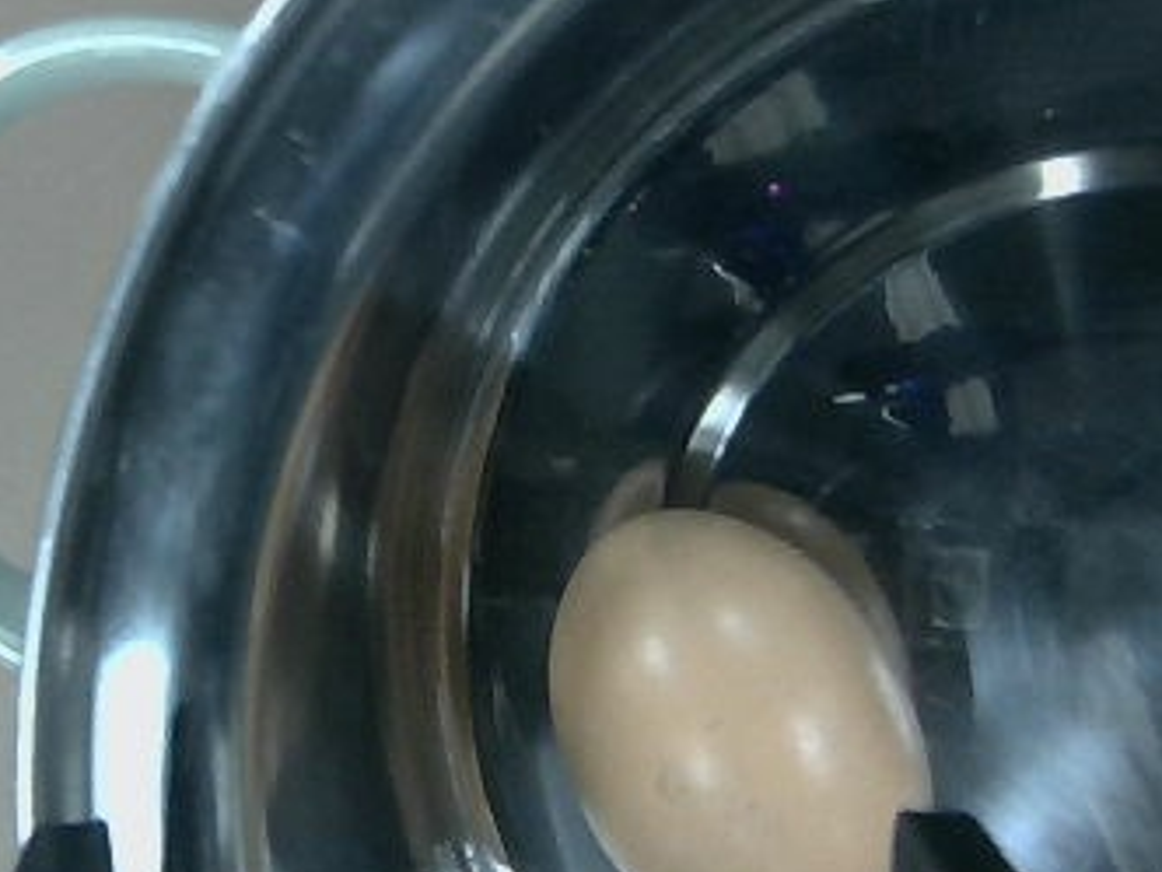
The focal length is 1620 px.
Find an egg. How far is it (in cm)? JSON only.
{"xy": [736, 740], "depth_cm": 21.0}
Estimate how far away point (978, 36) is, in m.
0.197
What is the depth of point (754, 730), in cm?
21.0
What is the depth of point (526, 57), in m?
0.168
